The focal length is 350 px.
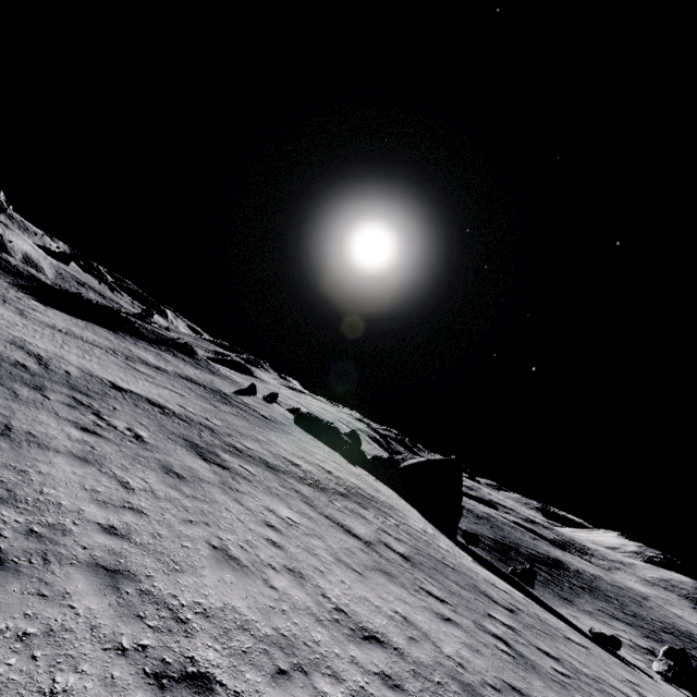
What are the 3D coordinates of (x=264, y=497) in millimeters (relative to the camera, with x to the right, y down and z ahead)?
(-2993, 5272, 12359)

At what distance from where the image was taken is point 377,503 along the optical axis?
68.1 feet

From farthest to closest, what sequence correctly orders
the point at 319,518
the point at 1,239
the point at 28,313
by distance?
the point at 1,239 > the point at 28,313 > the point at 319,518

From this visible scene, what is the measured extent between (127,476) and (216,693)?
236 inches

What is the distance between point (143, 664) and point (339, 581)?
5670 millimetres

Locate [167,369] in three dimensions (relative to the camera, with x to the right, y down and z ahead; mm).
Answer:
(-15902, 1862, 30562)

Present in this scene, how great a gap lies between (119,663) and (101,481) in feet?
15.8

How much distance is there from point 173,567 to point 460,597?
10.3 meters

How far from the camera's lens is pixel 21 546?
5176 millimetres

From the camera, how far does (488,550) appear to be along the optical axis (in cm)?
5041

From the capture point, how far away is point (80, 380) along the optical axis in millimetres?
14891

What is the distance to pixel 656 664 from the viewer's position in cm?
1867

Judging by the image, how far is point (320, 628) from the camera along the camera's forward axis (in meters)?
6.81

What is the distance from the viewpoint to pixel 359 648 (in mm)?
6828

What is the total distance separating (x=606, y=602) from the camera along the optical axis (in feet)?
171

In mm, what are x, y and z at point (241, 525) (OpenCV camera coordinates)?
(-2886, 4761, 9375)

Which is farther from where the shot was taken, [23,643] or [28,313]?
[28,313]

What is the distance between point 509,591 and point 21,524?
18.7 m

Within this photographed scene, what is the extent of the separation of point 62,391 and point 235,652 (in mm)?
11624

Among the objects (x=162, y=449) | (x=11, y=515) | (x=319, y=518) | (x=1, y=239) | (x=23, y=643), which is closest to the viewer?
(x=23, y=643)

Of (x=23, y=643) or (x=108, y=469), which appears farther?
(x=108, y=469)

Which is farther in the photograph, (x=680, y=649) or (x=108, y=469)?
(x=680, y=649)

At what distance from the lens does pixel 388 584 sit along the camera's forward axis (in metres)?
10.4
